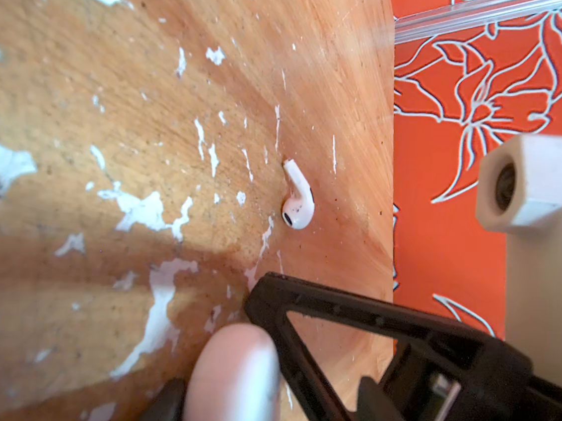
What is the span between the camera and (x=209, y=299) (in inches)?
4.45

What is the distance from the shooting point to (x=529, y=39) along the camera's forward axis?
2.109 feet

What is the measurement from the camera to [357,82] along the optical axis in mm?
342

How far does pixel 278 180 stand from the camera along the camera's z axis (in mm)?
166

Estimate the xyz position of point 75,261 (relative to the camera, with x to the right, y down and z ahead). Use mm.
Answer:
(-44, 10, 70)

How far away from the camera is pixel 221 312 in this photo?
120 millimetres

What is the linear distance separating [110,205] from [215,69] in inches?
2.51

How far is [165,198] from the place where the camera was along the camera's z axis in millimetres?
95

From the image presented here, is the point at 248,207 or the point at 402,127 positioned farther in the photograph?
the point at 402,127

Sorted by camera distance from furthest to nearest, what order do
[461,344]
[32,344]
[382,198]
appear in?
[382,198]
[461,344]
[32,344]

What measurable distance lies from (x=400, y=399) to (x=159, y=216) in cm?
9.7

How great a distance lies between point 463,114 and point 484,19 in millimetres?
186

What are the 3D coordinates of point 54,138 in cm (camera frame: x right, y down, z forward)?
(-4.7, -1.4, 6.6)

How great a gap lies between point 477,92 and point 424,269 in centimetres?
33.6

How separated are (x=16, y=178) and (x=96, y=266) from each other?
0.024 m

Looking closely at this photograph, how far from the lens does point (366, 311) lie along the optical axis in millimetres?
121

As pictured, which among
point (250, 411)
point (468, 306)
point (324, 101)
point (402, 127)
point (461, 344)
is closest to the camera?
point (250, 411)

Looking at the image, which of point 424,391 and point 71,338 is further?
point 424,391

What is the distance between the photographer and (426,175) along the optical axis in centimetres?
66.7

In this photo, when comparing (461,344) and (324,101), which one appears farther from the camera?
(324,101)

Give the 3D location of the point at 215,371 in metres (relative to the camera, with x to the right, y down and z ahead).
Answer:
(-0.018, 0.040, 0.089)

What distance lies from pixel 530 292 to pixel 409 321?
0.054 meters

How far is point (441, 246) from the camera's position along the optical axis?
63.2cm
